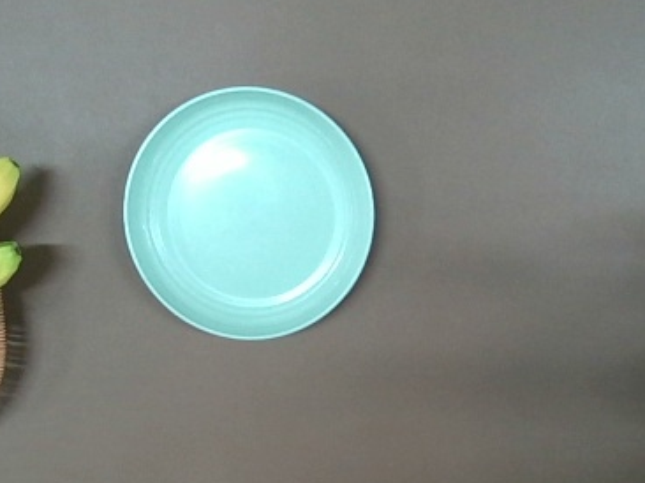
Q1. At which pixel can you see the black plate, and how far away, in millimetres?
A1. This photo doesn't show any black plate.

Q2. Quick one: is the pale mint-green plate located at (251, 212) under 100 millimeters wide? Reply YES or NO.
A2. NO.

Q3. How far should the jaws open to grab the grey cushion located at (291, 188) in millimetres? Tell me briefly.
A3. This photo doesn't show any grey cushion.

